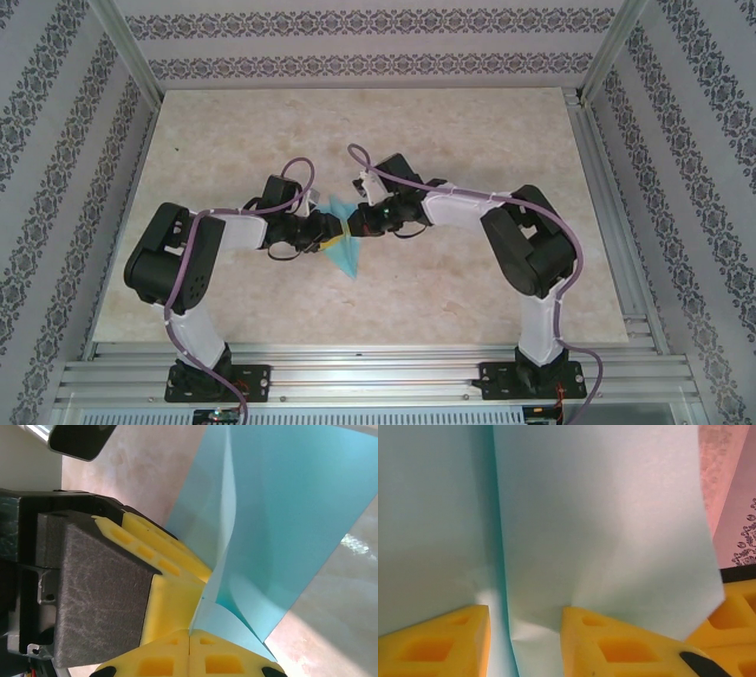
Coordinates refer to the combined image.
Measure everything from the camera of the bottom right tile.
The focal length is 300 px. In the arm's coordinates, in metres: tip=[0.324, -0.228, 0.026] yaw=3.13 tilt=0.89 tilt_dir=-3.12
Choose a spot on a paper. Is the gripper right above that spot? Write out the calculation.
Paper: at (589, 476)
Spot straight below the gripper: (515, 614)
Error right in the picture: about 0.020 m
Error up in the picture: about 0.043 m
Picture right, in the arm's axes = (cos(yaw), sin(yaw)) = (cos(3.13), sin(3.13)) = (-1.000, 0.012)
Picture up, in the arm's axes = (-sin(yaw), cos(yaw)) = (-0.012, -1.000)
Move = error right * picture right + error up * picture up = 0.020 * (-1.000, 0.012) + 0.043 * (-0.012, -1.000) = (-0.021, -0.043) m
New position = tip + move = (0.324, -0.228) + (-0.021, -0.043) = (0.303, -0.271) m
Distance to move = sqrt((-0.021)^2 + (-0.043)^2) = 0.048 m
Lined up (within 0.02 m)? 0.048 >= 0.02, so no
